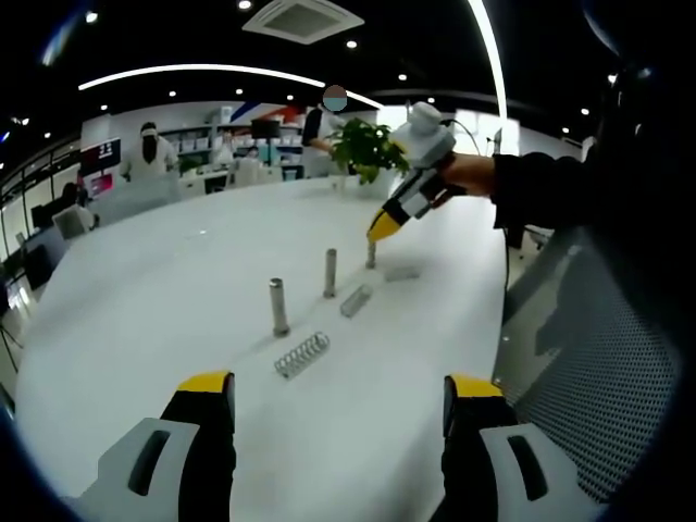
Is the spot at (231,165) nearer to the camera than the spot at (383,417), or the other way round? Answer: spot at (383,417)
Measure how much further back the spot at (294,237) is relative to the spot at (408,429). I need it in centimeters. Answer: 32
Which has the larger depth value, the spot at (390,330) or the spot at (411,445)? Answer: spot at (390,330)
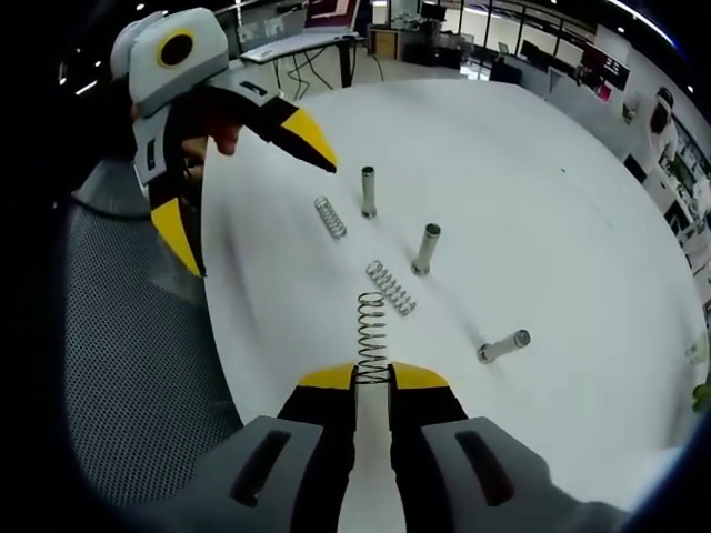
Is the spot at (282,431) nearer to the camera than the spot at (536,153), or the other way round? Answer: spot at (282,431)
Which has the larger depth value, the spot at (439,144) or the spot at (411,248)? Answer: spot at (439,144)
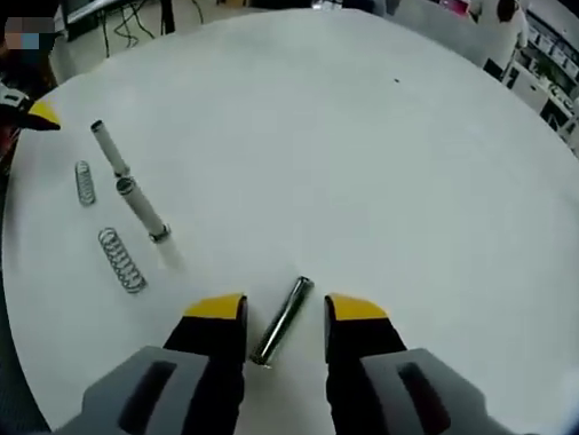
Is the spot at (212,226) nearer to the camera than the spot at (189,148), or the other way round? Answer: spot at (212,226)
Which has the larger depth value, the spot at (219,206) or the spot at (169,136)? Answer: spot at (169,136)
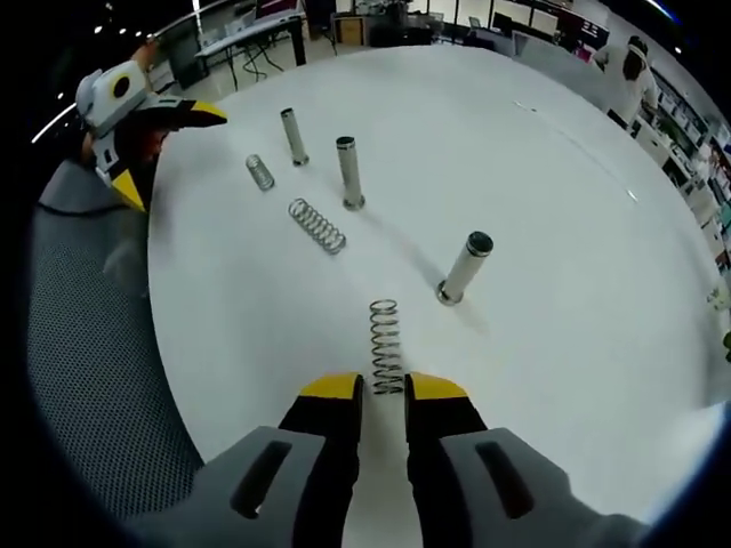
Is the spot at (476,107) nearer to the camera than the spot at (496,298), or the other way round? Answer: spot at (496,298)
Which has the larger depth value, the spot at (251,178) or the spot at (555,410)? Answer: spot at (251,178)
